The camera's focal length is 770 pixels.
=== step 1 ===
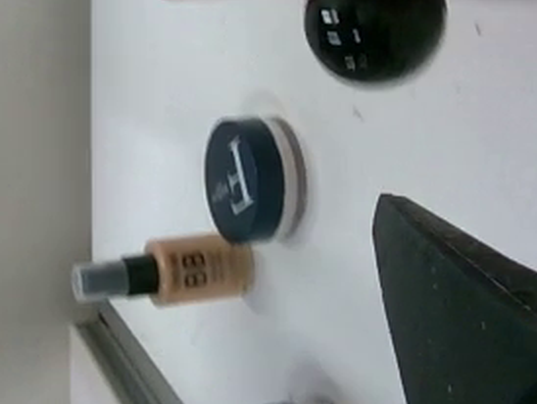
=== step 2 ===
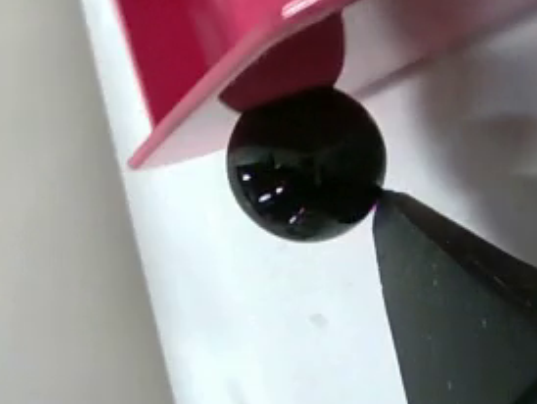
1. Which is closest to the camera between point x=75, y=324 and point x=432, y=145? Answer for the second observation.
Point x=432, y=145
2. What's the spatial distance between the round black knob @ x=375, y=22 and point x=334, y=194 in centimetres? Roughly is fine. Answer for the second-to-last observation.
19cm
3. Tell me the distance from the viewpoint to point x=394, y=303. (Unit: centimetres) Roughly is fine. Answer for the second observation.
14cm
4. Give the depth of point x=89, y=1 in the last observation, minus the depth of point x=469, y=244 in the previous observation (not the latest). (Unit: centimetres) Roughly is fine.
52cm
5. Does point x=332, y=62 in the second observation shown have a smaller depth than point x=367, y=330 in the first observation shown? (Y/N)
Y
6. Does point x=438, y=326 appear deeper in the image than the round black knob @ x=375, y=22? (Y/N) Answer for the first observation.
N
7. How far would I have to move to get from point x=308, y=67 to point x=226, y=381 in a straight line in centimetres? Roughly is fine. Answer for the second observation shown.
34cm
